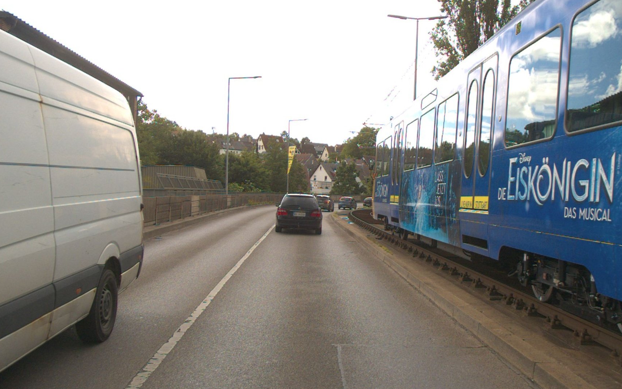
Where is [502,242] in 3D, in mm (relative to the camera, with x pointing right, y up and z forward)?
(2456, -585, 7483)

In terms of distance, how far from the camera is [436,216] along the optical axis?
11.1 metres

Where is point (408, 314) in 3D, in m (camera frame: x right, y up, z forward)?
(1.24, -1.46, 7.47)

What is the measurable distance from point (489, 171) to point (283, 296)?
3397 millimetres

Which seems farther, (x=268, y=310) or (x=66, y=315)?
(x=268, y=310)

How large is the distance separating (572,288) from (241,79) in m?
45.6

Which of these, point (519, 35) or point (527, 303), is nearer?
point (519, 35)

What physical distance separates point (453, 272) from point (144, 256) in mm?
6184

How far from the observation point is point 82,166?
519 centimetres

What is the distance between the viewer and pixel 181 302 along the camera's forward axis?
8.10 meters

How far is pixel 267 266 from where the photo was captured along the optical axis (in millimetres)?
12169

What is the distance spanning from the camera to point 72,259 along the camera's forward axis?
4851 mm

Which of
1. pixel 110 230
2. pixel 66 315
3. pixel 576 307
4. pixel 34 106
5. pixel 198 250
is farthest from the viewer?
pixel 198 250

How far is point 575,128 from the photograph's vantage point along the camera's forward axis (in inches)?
227

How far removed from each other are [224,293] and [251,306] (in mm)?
1037

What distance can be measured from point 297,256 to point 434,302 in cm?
630

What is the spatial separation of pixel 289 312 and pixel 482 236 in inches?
115

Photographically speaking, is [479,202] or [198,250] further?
[198,250]

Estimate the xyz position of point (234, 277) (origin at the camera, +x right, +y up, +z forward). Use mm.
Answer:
(-1367, -1403, 10461)

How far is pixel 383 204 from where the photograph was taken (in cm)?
1824

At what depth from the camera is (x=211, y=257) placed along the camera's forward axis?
1327cm

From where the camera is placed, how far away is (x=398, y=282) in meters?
10.3

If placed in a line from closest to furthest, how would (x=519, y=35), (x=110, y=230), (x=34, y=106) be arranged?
(x=34, y=106), (x=110, y=230), (x=519, y=35)
